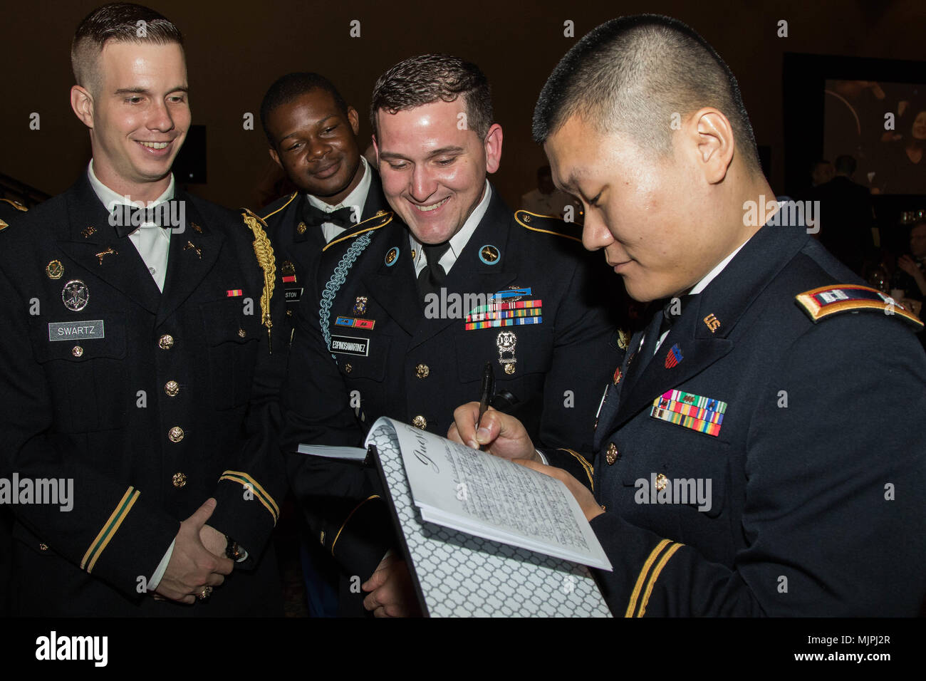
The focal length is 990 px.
- How far into the scene is the blue shoulder cord, counting from the camera in feet?
- Roughly 5.8 feet.
- How far into the scene is the gold braid loop, counting from the camera in feet?
- Roughly 6.0 feet.
- How far into the scene is the black bow tie at (145,217), counting from the camera in feet?
- Roughly 5.6 feet.
- How far into the scene is the point at (480,223), counting from the camera in feet?
- Roughly 5.5 feet.
- How far into the scene is the point at (435,250), counting from the camera in feet?
- Roughly 5.6 feet.
- How far into the scene is the point at (105,502), counting from the camera in feet?
- Roughly 5.2 feet.
